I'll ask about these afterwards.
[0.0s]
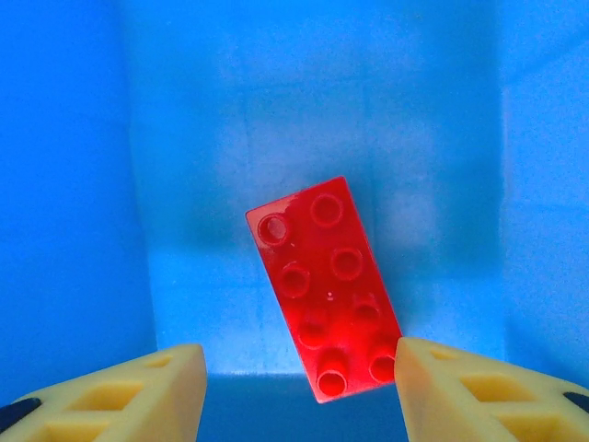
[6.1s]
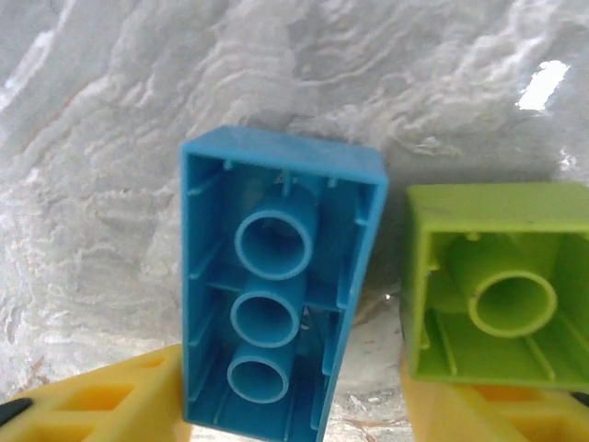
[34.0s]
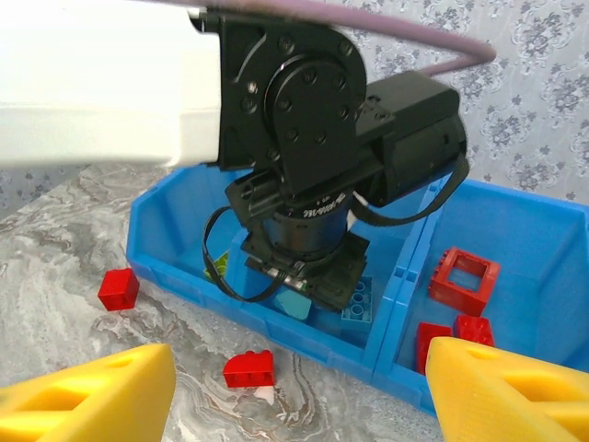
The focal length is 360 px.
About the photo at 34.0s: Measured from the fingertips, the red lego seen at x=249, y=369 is 269 mm away.
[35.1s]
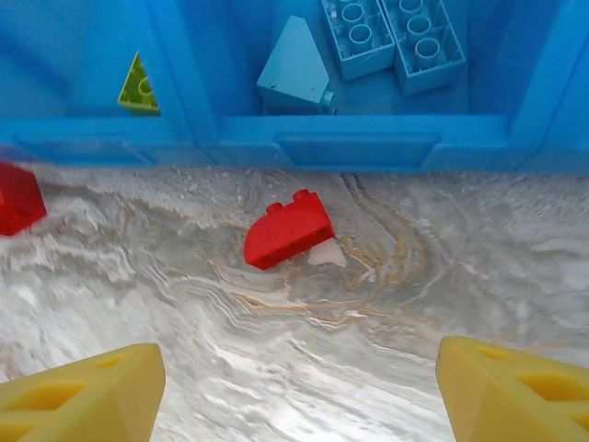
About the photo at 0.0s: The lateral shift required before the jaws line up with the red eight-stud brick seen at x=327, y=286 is 8 mm right.
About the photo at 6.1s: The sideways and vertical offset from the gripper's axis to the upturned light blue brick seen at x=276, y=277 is 5 mm left and 36 mm up.
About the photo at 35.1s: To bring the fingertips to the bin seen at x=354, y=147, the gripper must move 27 mm right, 31 mm up and 98 mm forward.
